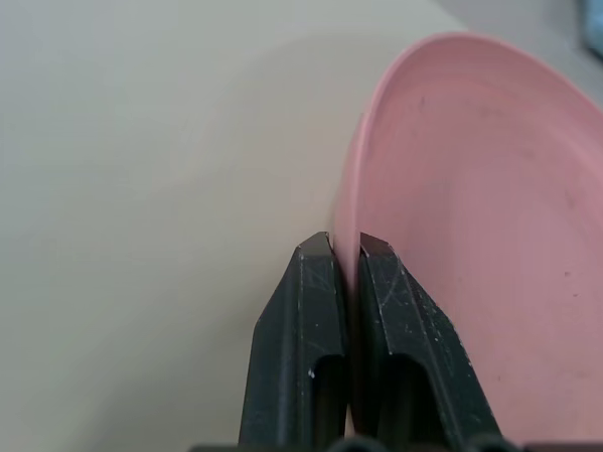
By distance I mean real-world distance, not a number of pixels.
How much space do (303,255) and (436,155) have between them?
0.269ft

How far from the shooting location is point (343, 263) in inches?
3.12

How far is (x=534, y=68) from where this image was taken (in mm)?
166

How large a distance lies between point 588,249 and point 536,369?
7.6cm

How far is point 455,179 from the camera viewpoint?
14.2 cm

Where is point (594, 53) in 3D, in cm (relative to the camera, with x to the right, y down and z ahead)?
(22.0, -12.9, 29.0)

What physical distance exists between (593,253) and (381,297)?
157 millimetres

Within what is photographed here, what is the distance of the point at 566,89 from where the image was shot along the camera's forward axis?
0.570ft

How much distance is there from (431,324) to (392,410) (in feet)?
0.050

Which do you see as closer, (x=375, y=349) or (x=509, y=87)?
(x=375, y=349)

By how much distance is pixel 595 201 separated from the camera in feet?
0.598

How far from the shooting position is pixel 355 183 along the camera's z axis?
0.281 ft

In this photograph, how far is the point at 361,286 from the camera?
0.073 meters

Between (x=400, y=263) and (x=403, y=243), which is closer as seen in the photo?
(x=400, y=263)

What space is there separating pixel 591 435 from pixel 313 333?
0.125m

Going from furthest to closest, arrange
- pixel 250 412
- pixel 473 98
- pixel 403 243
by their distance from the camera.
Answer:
pixel 473 98 > pixel 403 243 > pixel 250 412

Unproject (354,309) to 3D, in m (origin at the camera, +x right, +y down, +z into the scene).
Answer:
(0.010, 0.016, 0.074)

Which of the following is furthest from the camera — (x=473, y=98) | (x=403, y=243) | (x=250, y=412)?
(x=473, y=98)

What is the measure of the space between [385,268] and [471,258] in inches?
2.84

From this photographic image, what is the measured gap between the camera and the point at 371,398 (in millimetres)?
67

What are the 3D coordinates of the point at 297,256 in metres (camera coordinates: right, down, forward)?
(-0.001, 0.006, 0.078)

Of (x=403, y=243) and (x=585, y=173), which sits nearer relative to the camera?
(x=403, y=243)

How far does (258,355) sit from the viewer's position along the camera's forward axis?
0.062 meters
